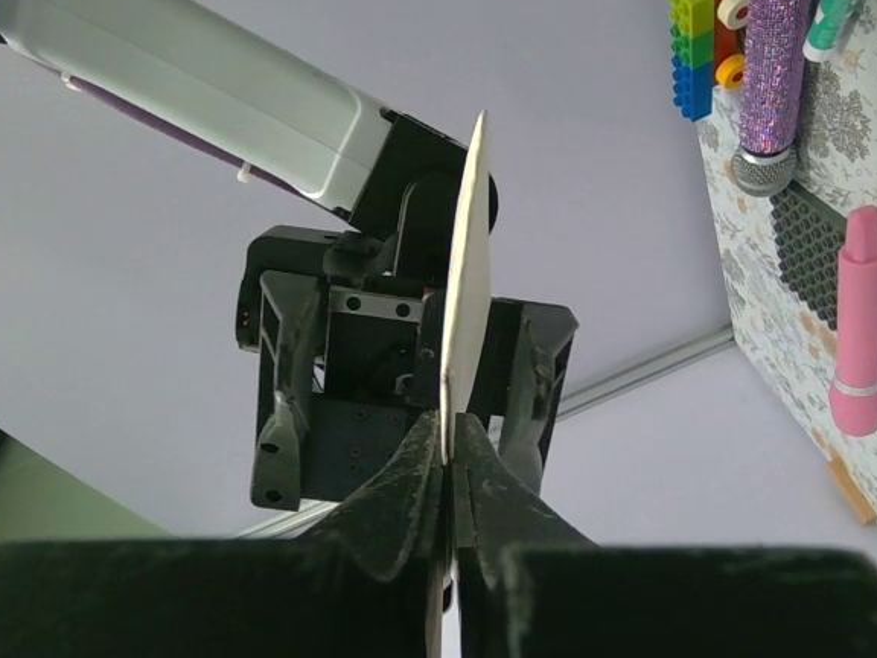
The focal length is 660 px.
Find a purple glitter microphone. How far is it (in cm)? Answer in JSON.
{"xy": [765, 159], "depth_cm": 51.3}
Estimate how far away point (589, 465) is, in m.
0.937
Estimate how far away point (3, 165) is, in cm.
64.3
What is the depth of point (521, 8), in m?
0.652
